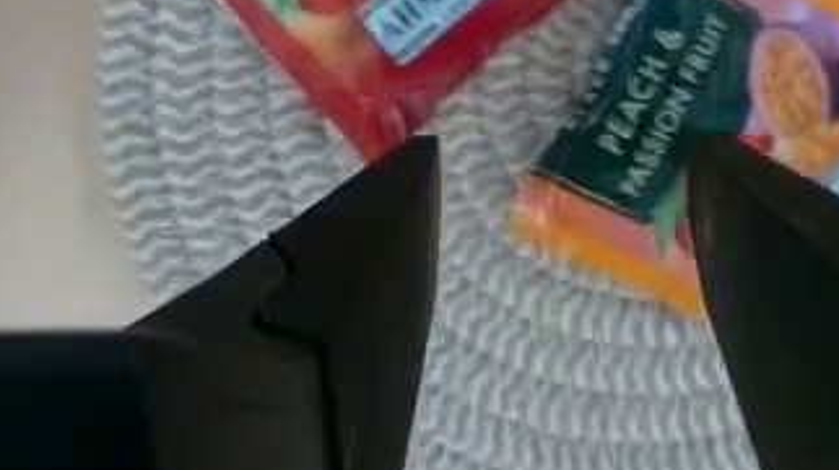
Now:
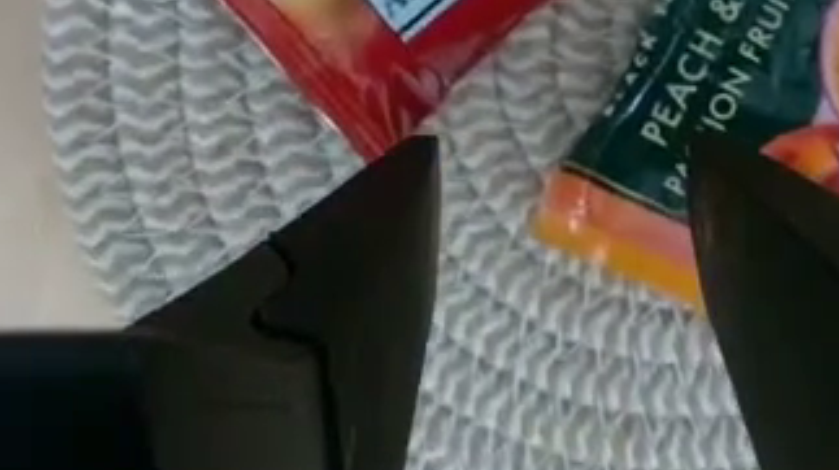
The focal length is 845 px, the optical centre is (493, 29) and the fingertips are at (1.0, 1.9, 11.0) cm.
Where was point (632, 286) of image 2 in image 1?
[595, 277]
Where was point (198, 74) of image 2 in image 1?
[227, 94]
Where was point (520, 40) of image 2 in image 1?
[496, 65]
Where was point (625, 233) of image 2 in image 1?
[588, 230]
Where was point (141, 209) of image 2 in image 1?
[177, 209]
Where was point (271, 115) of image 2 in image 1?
[288, 129]
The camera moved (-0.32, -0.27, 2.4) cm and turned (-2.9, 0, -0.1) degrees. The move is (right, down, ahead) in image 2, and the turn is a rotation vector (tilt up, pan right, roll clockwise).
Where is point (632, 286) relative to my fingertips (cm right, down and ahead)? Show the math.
In image 1: (595, 277)
Lens distortion: small
Without the rotation = (595, 277) rotated by (2.9, 0, 0.1) degrees = (593, 231)
Shift in y = 231 − 286 = -55 px
Pixels from centre = 231 − 29 = 202 px
Depth = (focal length × move down − pixels from centre × move ahead) / shift = (845 × (-0.27) − 202 × 2.4) / (-55) = (-228.15 − 484.8) / (-55) = -712.95 / (-55) = 13.0 cm
Right of the camera = (x − centre x) × depth / focal length = (632 − 493) × 13.0 / 845 = 2.1 cm
Down from the camera = (y − centre y) × depth / focal length = (286 − 29) × 13.0 / 845 = 4.0 cm
Offset = (right, down, depth) − fingertips = (2.1, 4.0, 13.0) − (1.0, 1.9, 11.0) = (1.1, 2.1, 2.0) cm
Is that point where the fingertips would close? no
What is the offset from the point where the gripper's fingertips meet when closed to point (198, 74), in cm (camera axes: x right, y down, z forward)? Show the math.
In image 1: (227, 94)
Lens distortion: small
Without the rotation = (227, 94) rotated by (2.9, 0, 0.1) degrees = (228, 51)
Shift in x = 228 − 198 = 30 px
Pixels from centre = 228 − 493 = -265 px
Depth = (focal length × move right − pixels from centre × move ahead) / shift = (845 × (-0.32) − (-265) × 2.4) / 30 = (-270.4 − (-636)) / 30 = 365.6 / 30 = 12.2 cm
Right of the camera = (x − centre x) × depth / focal length = (198 − 493) × 12.2 / 845 = -4.3 cm
Down from the camera = (y − centre y) × depth / focal length = (74 − 29) × 12.2 / 845 = 0.6 cm
Offset = (right, down, depth) − fingertips = (-4.3, 0.6, 12.2) − (1.0, 1.9, 11.0) = (-5.3, -1.3, 1.2) cm
Is that point where the fingertips would close? no
